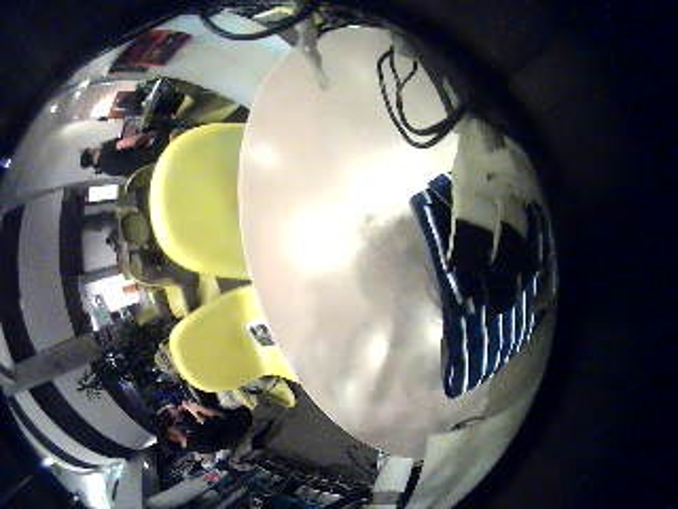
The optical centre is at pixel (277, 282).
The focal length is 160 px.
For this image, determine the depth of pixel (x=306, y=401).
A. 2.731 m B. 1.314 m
B. 1.314 m
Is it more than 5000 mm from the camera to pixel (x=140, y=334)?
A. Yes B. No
B. No
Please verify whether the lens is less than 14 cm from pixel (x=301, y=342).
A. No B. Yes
A. No
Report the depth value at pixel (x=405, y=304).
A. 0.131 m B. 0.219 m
A. 0.131 m
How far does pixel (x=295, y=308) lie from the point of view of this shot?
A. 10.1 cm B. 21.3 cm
B. 21.3 cm
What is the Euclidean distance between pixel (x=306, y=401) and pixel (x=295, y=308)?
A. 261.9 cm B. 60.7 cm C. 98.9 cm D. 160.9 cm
D. 160.9 cm
